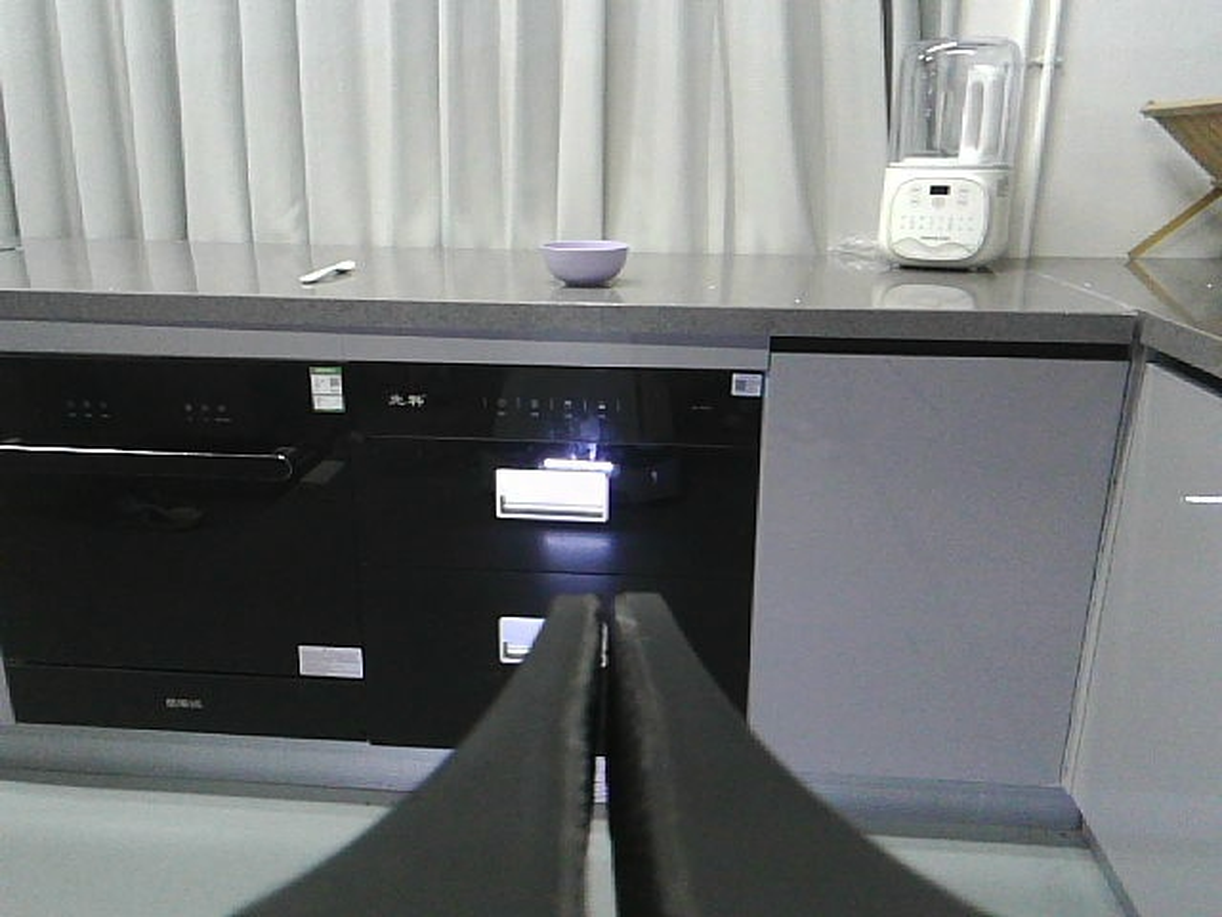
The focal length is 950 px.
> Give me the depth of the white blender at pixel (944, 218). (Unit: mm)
Estimated at 1540 millimeters.
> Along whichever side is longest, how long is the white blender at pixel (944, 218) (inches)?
Approximately 14.7 inches.
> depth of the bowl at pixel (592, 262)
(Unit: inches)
It's about 53.5 inches away.
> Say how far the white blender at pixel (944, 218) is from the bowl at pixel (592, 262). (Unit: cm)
59.9 centimeters or so.
